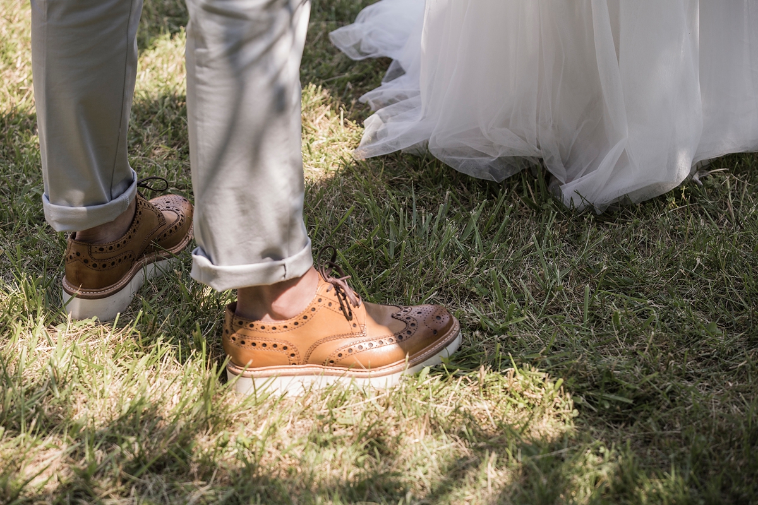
At its longest, the cuffed trouser hem at (250,271) measures roughly 14 cm.
At its longest, the brown leather brogue shoe at (336,341) measures roughly 30 cm.
At its longest, the white rubber sole at (326,380) measures roughly 29 cm.
The brown leather brogue shoe at (336,341) lies at a distance from the white rubber sole at (326,380) of about 5 cm.
